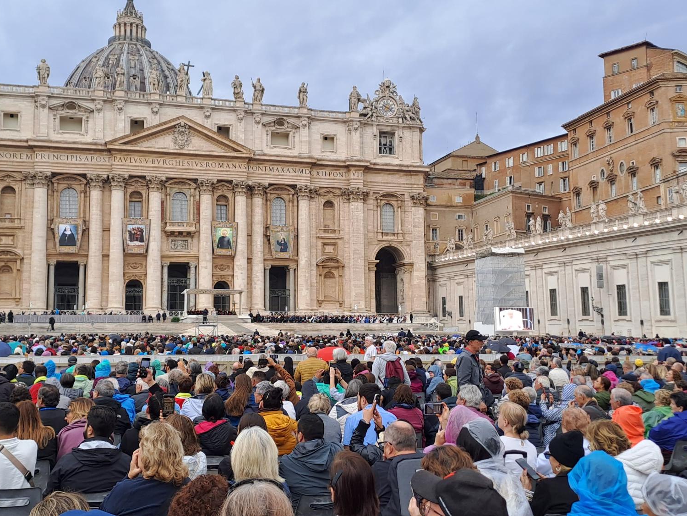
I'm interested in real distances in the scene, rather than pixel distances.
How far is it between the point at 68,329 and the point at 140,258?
12420 mm

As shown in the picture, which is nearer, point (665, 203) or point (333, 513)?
point (333, 513)

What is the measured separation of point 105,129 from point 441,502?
53.8 metres

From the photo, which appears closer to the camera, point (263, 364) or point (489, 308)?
point (263, 364)

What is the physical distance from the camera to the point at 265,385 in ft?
26.2

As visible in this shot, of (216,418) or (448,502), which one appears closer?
(448,502)

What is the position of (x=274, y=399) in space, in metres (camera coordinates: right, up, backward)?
(-0.77, -1.58, -7.39)

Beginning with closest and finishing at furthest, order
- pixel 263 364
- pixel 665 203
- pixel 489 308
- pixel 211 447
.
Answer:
pixel 211 447, pixel 263 364, pixel 489 308, pixel 665 203

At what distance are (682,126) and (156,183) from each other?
129 feet

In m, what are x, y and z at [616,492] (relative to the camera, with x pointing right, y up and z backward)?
(1.97, -1.69, -4.88)

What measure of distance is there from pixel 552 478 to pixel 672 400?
11.3ft

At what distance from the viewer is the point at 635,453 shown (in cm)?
611

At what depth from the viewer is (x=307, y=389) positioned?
979 centimetres

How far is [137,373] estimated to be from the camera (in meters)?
11.6

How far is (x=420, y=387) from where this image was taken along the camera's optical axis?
1176cm

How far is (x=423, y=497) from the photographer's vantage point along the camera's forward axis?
4.18 m

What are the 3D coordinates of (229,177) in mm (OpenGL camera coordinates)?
(-9518, 6708, -54710)

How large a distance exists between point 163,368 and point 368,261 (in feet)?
149

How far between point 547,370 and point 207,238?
146 ft

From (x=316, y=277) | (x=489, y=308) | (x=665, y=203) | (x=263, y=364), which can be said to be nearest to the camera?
(x=263, y=364)

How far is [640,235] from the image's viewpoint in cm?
3785

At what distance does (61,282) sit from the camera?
175 ft

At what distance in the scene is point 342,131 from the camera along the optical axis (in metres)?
59.4
